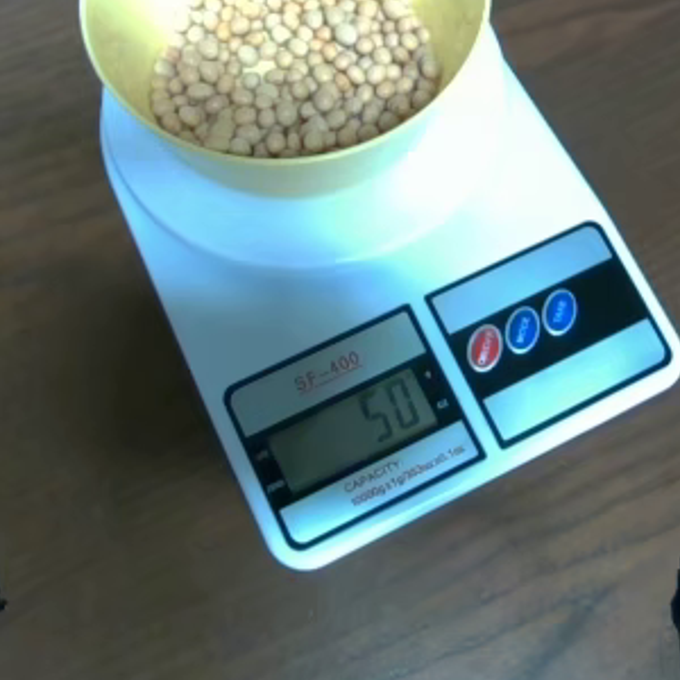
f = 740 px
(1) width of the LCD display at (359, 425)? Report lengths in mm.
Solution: approx. 20mm
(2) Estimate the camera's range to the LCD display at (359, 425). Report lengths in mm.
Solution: approx. 234mm
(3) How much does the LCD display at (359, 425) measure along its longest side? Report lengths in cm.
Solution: approx. 5.1cm
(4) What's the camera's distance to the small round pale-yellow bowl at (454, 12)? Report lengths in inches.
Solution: approx. 9.2in
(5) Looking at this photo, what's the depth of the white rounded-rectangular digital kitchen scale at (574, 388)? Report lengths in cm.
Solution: approx. 24.1cm
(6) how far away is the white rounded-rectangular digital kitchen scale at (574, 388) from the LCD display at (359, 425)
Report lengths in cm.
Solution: approx. 7.2cm
